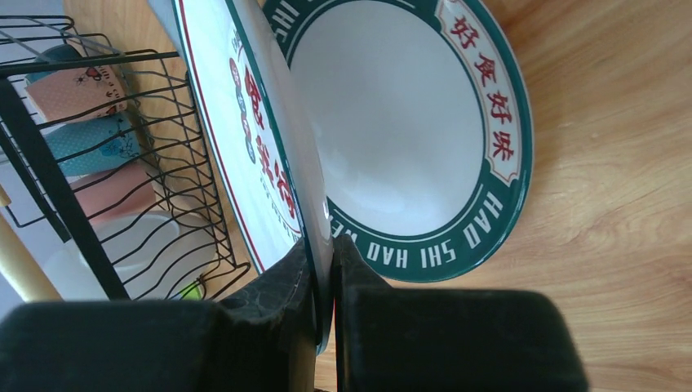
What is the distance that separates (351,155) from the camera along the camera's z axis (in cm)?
23.9

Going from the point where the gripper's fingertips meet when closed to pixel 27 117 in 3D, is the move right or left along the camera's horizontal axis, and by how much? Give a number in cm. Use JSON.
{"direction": "left", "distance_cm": 20.4}

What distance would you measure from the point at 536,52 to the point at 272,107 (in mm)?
122

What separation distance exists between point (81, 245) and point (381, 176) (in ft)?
0.820

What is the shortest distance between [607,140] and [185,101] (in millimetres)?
382

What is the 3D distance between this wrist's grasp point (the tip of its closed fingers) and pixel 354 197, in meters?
0.105

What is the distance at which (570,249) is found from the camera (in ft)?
0.573

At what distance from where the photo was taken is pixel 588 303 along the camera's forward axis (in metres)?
0.180

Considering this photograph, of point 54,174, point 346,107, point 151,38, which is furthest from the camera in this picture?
point 151,38

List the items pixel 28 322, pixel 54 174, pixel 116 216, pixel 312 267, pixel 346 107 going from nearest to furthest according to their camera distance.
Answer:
pixel 28 322, pixel 312 267, pixel 346 107, pixel 54 174, pixel 116 216

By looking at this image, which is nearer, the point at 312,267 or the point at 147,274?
the point at 312,267

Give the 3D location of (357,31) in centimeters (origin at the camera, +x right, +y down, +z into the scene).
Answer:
(0.8, -9.1, 19.5)

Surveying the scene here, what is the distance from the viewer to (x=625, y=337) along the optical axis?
0.175 metres

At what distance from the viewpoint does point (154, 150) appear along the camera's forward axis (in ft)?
1.605

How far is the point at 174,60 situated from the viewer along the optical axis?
363mm

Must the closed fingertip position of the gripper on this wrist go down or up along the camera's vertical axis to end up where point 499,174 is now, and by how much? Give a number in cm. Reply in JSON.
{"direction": "up", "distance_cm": 2.7}

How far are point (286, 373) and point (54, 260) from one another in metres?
0.498

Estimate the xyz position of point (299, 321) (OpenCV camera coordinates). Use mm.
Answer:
(-9, 27, 74)

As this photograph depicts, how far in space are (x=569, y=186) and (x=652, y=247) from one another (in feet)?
0.135

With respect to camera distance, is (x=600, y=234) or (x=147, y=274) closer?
(x=600, y=234)

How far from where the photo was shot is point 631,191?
14.7 cm

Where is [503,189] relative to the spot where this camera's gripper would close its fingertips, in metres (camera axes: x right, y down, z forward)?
(0.082, -0.020, 0.016)

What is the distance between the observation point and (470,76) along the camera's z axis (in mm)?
160

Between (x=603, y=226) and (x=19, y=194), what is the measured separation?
0.809 m

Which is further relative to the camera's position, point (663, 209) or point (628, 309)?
point (628, 309)

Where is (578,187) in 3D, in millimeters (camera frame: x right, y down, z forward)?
(109, -3, 160)

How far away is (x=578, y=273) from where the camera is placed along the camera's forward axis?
6.97 inches
